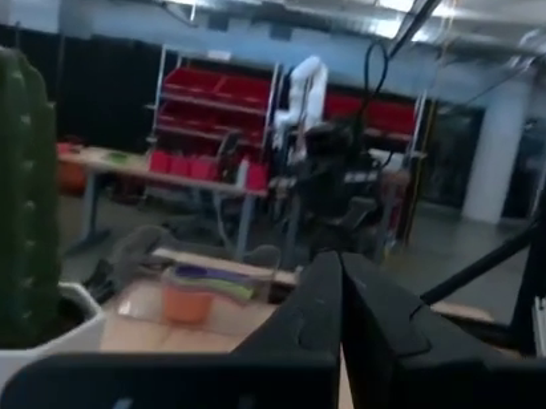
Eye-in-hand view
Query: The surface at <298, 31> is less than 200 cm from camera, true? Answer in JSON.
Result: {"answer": false}
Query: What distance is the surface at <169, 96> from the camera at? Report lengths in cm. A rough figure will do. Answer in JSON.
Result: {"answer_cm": 417}
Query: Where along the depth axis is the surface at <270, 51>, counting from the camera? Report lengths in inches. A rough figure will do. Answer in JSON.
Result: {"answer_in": 189}
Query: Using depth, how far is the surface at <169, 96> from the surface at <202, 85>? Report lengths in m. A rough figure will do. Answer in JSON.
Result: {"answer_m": 0.33}
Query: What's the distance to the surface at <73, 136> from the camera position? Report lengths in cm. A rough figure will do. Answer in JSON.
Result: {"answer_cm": 434}
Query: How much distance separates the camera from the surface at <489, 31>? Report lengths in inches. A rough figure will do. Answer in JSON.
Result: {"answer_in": 179}
